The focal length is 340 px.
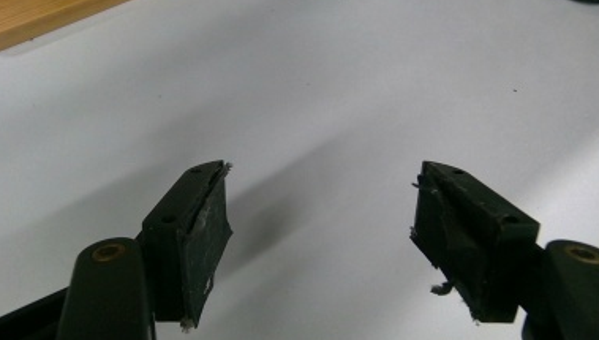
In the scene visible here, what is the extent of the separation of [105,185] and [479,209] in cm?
13.1

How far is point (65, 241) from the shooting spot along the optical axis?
0.129m

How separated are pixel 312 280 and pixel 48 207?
0.358ft

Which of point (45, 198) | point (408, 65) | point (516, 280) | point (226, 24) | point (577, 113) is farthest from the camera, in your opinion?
point (577, 113)

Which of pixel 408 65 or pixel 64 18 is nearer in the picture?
pixel 64 18

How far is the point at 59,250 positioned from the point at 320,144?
114mm

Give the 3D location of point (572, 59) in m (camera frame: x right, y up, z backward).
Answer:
(0.164, 0.066, -0.206)

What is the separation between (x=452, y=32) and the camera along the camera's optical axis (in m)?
0.188

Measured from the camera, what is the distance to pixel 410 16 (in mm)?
183

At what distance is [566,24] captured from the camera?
210mm

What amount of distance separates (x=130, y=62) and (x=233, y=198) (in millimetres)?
73

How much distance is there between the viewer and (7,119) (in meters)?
0.130

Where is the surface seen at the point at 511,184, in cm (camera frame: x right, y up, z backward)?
(11.2, -0.7, -18.2)

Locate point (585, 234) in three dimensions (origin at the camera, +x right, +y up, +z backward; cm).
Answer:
(15.7, -3.5, -18.9)

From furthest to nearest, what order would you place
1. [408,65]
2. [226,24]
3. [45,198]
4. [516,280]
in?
[408,65] → [226,24] → [45,198] → [516,280]

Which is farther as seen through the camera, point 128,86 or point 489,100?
point 489,100

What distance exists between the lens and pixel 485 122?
0.184m

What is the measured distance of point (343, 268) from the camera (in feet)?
0.504

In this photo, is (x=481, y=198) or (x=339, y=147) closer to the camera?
(x=481, y=198)

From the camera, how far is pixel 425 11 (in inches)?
7.31

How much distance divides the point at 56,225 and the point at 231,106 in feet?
0.273

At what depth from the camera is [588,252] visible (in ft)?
0.220

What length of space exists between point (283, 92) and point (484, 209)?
0.106 metres
